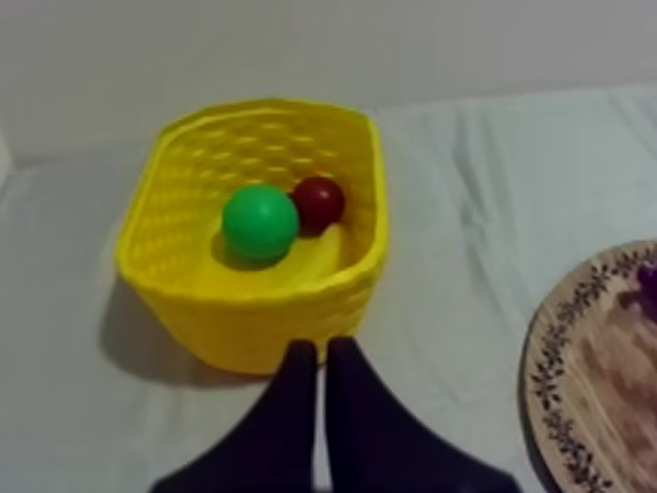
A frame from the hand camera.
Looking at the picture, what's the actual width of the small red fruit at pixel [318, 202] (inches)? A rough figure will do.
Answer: 2 in
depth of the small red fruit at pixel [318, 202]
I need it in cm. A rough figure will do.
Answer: 52 cm
